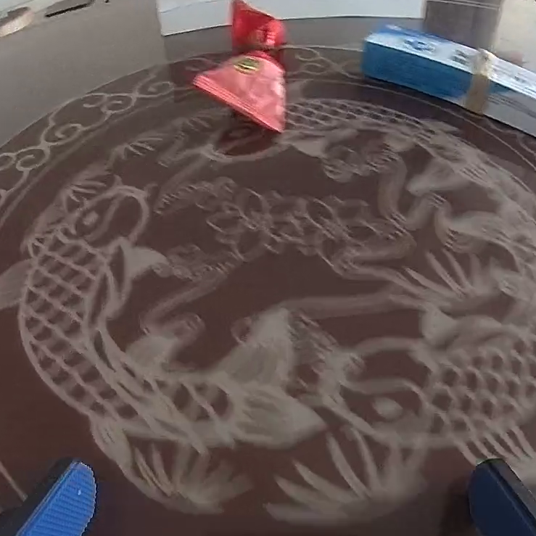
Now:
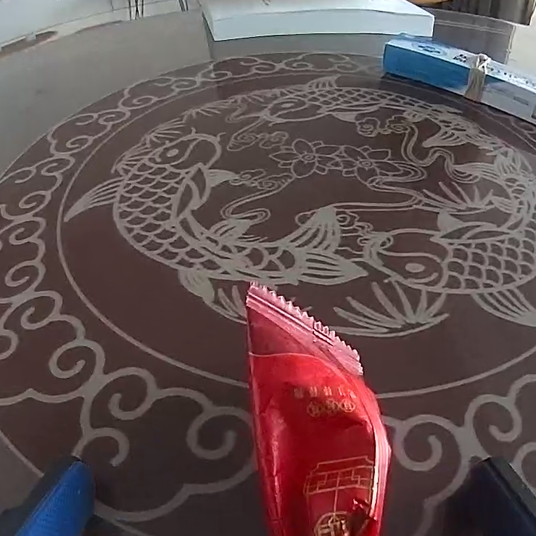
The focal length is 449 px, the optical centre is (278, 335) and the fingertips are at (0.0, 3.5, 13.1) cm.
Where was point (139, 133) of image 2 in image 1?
[56, 187]
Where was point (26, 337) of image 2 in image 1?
out of view
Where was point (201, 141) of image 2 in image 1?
[126, 199]
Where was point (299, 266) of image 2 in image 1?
[236, 414]
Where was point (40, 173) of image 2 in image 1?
out of view
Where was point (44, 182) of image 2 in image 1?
out of view
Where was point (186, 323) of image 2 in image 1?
[101, 496]
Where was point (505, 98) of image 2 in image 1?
[515, 111]
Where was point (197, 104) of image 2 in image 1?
[128, 135]
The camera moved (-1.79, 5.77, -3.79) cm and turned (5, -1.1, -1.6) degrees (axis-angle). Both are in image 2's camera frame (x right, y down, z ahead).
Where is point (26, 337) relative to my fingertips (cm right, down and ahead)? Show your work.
In image 1: out of view, so can't triangulate
Estimated depth ≈ 14.3 cm
Right of the camera ≈ -9.0 cm
Down from the camera ≈ 0.1 cm
From the fingertips = (right, down, depth) - fingertips = (-9.0, 0.1, 14.3) - (0.0, 3.5, 13.1) = (-9.0, -3.4, 1.2) cm
Between the fingers? no
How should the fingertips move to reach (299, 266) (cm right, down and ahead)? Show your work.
In image 1: (236, 414)
Lens distortion: small
Corrected for the turn = (236, 414) rotated by (-5, 1.1, 1.6) degrees = (241, 454)
Disparity in y = 454 - 266 = 188 px
Pixels from centre = 454 - 335 = 119 px
Depth = (focal length × move down - pixels from centre × move ahead) / disparity = (449 × 5.77 - 119 × (-3.79)) / 188 = (2590.73 - (-451.01)) / 188 = 3041.74 / 188 = 16.2 cm
Right of the camera = (x - centre x) × depth / focal length = (299 - 278) × 16.2 / 449 = 0.8 cm
Down from the camera = (y - centre y) × depth / focal length = (266 - 335) × 16.2 / 449 = -2.5 cm
From the fingertips = (right, down, depth) - fingertips = (0.8, -2.5, 16.2) - (0.0, 3.5, 13.1) = (0.8, -6.0, 3.1) cm
Between the fingers? no
